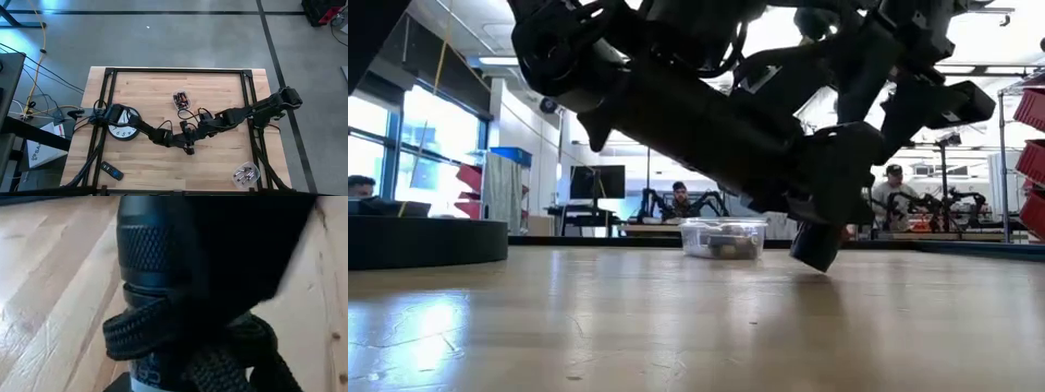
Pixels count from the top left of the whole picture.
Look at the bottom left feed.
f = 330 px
How far away does the black flashlight located at (169, 349) sit from the point where this was shot? -> The depth is 6.8 cm.
farther from camera: the spot at (294, 308) than the spot at (158, 302)? -> Yes
State how much farther from the camera the spot at (112, 376) is than the spot at (125, 382). -> The spot at (112, 376) sits 8.8 cm further back.
From this vantage point, how far off is the spot at (171, 385)? -> That's 6.9 cm.
Is the spot at (163, 235) less than 10 cm from the camera? -> Yes
What's the z-distance of the spot at (24, 331) from the camera? -> Roughly 22.4 cm from the viewpoint.
